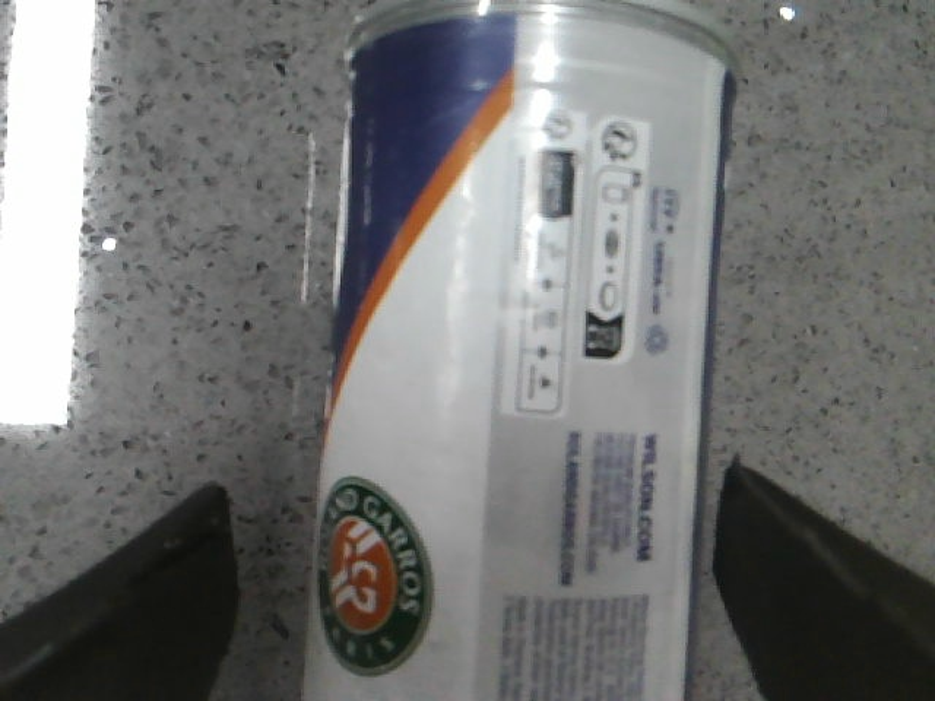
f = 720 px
Input: What's the camera depth reading for the can at (531,230) (inches)? Round it.
Output: 4
Input: How should I move — left/right, up/down — so the gripper aims at the can at (531,230) (inches)? Round it. Use signs: + is right and up.
Output: (0, 2)
